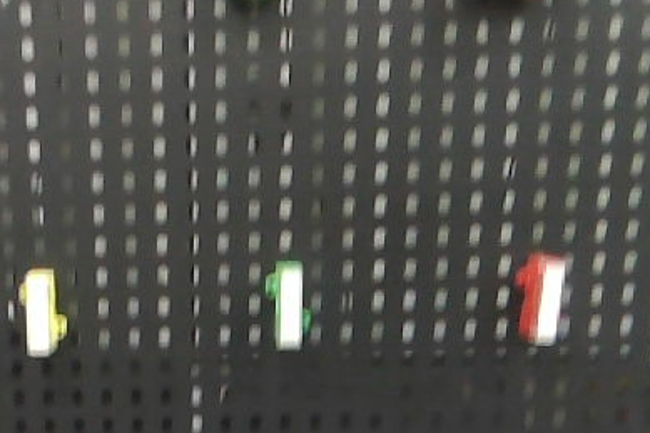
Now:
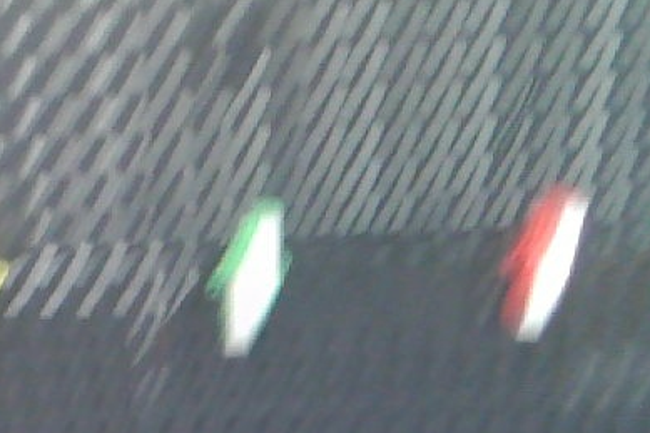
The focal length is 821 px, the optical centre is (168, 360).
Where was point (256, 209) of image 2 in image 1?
[279, 268]
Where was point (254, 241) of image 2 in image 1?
[283, 291]
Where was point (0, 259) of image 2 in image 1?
[61, 314]
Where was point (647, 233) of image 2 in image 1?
[627, 290]
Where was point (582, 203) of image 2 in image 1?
[566, 263]
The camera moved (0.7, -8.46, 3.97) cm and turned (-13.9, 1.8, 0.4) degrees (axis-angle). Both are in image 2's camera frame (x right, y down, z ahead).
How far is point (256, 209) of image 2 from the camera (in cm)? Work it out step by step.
In image 1: (279, 268)
Lens distortion: small
Corrected for the turn = (279, 268) rotated by (13.9, -1.8, -0.4) degrees = (257, 56)
Parallax in y = 56 − 209 = -153 px
Pixels from centre = 56 − 360 = -304 px
Depth = (focal length × move down − pixels from centre × move ahead) ÷ parallax = (821 × (-8.46) − (-304) × 3.97) ÷ (-153) = (-6945.66 − (-1206.88)) ÷ (-153) = -5738.78 ÷ (-153) = 37.5 cm
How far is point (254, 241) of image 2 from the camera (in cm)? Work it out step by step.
In image 1: (283, 291)
Lens distortion: small
Corrected for the turn = (283, 291) rotated by (13.9, -1.8, -0.4) degrees = (261, 82)
Parallax in y = 82 − 241 = -159 px
Pixels from centre = 82 − 360 = -278 px
Depth = (focal length × move down − pixels from centre × move ahead) ÷ parallax = (821 × (-8.46) − (-278) × 3.97) ÷ (-159) = (-6945.66 − (-1103.66)) ÷ (-159) = -5842 ÷ (-159) = 36.7 cm
